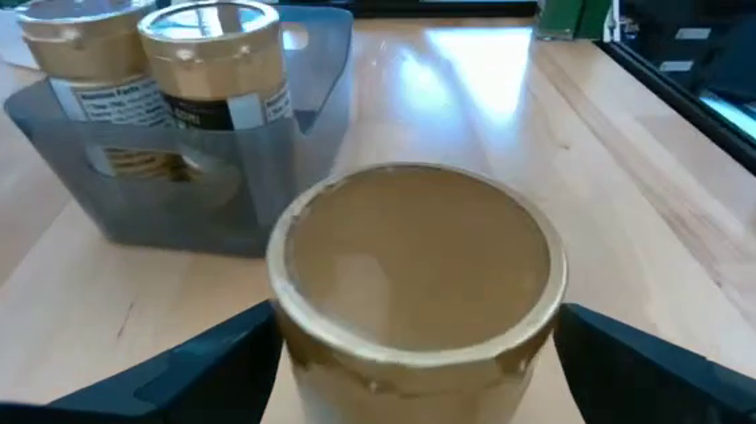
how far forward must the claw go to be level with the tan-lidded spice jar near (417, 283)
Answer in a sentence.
Only counting the approach direction, the tan-lidded spice jar near (417, 283) is forward of the fingertip plane by 13 mm.
